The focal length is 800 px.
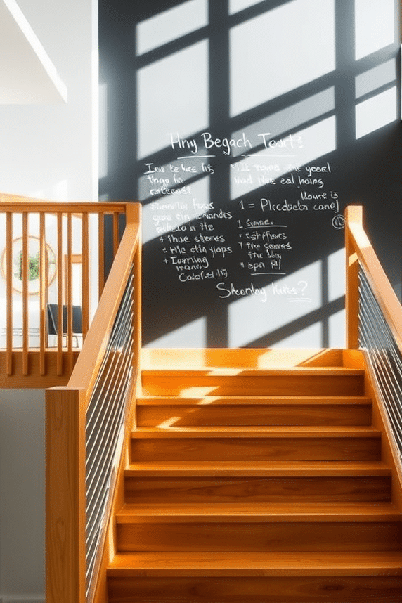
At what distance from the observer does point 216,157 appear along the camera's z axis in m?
5.94

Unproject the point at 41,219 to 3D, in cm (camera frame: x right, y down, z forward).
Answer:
(-94, -48, 487)

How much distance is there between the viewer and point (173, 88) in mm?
5993

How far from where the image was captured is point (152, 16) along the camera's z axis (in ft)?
19.7

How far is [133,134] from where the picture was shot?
5982 millimetres

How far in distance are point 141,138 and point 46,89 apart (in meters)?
0.98

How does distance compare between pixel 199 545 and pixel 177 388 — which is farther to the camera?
pixel 177 388

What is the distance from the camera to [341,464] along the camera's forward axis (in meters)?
3.84

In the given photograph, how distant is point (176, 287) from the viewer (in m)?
5.92

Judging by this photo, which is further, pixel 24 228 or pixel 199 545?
pixel 24 228

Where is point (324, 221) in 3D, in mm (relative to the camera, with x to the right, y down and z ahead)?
(909, -586, 5913)

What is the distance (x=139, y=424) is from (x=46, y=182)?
2.52m

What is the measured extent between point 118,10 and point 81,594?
4.56 metres

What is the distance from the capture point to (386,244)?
19.2ft

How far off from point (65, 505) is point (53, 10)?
4.51 metres

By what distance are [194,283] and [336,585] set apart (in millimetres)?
3100

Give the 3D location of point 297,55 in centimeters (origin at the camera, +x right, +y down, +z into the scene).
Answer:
(71, -180, 596)

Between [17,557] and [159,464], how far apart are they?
8.01ft

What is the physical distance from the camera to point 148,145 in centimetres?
597

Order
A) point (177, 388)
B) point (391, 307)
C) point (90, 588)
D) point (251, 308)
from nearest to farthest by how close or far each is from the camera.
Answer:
point (90, 588), point (391, 307), point (177, 388), point (251, 308)

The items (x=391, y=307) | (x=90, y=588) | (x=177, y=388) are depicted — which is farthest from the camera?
(x=177, y=388)

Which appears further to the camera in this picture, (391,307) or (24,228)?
(24,228)

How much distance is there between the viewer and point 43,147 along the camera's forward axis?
6113mm
